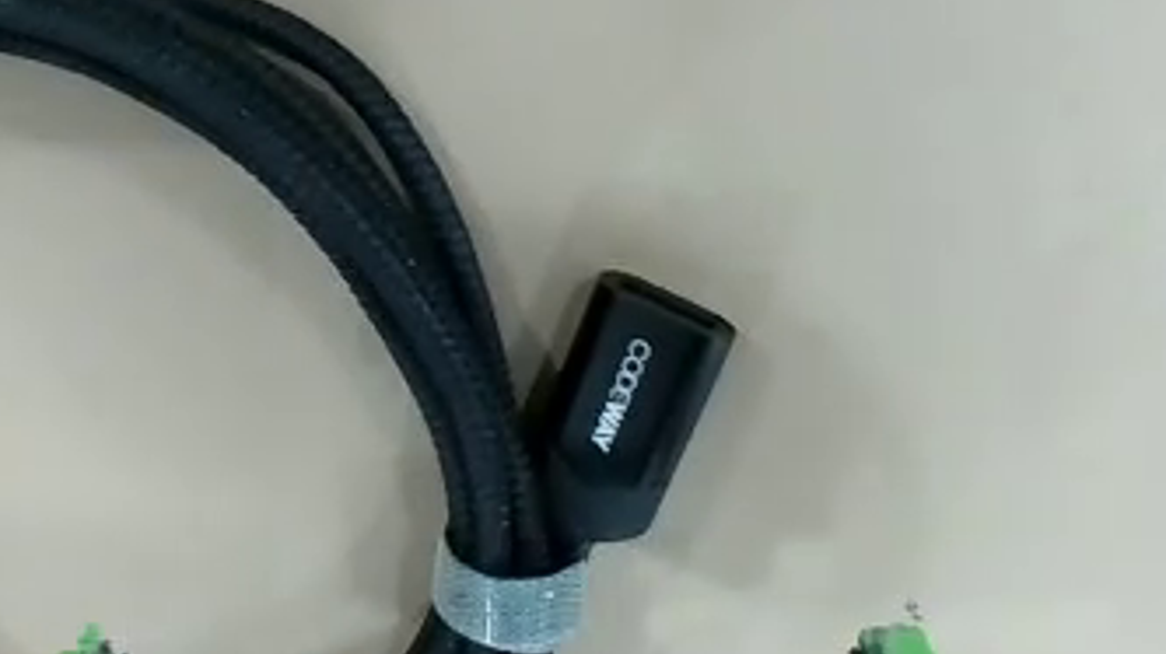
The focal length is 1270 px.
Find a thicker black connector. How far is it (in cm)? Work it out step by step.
Pixel: (649, 351)
Opposite edges: (566, 532), (671, 296)
Span in pixels = √((671 - 566)² + (532 - 296)²) = 258 px
Actual span ≈ 3.2 cm
Depth = focal length · actual span / span in pixels = 1270 · 3.2 / 258 = 15.8 cm
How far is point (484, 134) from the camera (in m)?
0.150
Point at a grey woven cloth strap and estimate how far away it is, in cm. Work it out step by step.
Pixel: (516, 613)
Opposite edges: (431, 592), (584, 611)
Span in pixels = √((584 - 431)² + (611 - 592)²) = 154 px
Actual span ≈ 1.9 cm
Depth = focal length · actual span / span in pixels = 1270 · 1.9 / 154 = 15.7 cm
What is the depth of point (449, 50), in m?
0.146
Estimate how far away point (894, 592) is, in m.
0.171
